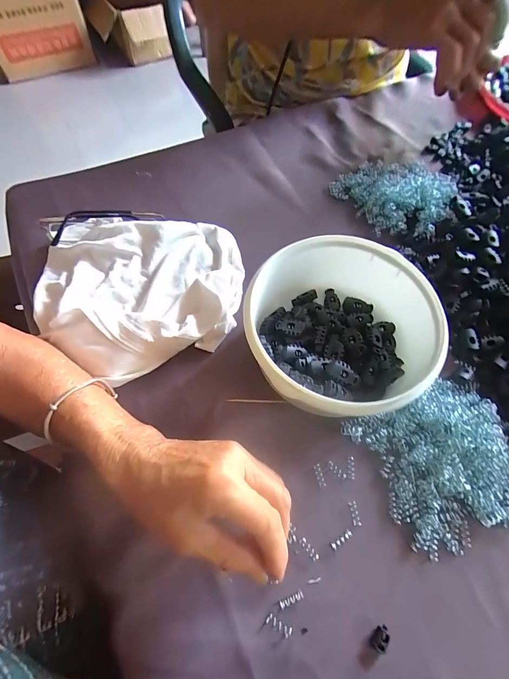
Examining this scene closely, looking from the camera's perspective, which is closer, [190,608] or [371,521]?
[190,608]

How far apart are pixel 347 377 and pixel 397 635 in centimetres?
18.8

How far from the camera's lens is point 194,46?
1.410m

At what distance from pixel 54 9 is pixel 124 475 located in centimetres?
195.4

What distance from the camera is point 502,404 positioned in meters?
0.290

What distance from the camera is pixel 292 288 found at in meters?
0.338

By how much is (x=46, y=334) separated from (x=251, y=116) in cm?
49.3

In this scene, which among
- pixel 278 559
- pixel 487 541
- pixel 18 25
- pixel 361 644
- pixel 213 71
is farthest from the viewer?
pixel 18 25

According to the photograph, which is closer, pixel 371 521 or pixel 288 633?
pixel 288 633

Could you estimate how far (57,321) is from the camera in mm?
293

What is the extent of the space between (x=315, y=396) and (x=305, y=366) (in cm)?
5.2

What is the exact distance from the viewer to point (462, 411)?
27.8 cm

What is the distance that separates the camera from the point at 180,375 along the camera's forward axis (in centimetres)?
31.0

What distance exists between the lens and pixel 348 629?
0.757ft

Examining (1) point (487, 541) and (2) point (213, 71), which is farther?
(2) point (213, 71)

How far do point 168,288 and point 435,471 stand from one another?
0.298m

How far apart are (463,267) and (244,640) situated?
1.246 ft

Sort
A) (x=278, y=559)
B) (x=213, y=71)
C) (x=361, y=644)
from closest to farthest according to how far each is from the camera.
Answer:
(x=278, y=559)
(x=361, y=644)
(x=213, y=71)

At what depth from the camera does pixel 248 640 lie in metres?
0.224

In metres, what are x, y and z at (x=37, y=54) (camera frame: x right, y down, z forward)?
(-0.947, -1.245, 1.369)

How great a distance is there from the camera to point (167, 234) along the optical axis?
0.336 metres

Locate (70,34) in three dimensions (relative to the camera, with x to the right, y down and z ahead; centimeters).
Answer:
(-78.1, -129.2, 132.7)

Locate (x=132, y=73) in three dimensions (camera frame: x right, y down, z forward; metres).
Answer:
(-0.532, -1.158, 1.367)
